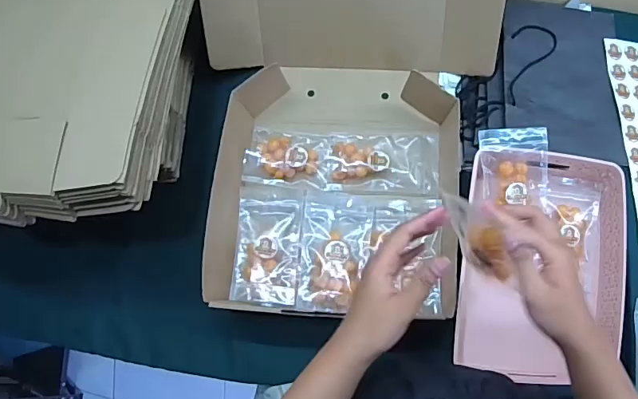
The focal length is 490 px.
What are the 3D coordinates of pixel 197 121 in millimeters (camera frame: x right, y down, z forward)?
(-209, -126, 805)

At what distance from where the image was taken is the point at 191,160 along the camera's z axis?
78.4 centimetres

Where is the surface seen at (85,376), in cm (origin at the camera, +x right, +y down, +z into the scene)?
(-81.6, 60.1, 145.4)

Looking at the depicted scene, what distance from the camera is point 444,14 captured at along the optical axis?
69.4 centimetres

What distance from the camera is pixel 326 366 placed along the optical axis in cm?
42.9

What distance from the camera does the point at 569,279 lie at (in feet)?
1.236

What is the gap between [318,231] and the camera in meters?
0.692

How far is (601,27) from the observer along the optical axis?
715 mm

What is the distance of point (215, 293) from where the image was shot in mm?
651

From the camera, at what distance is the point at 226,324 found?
2.238 feet

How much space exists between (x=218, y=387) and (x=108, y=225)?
2.877 ft

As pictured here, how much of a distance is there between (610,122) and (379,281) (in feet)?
1.654

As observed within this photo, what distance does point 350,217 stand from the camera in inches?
27.79

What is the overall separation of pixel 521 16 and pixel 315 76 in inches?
14.58

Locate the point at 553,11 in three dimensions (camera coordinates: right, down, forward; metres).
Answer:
(0.404, -0.330, 0.742)

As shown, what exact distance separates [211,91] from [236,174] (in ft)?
0.640
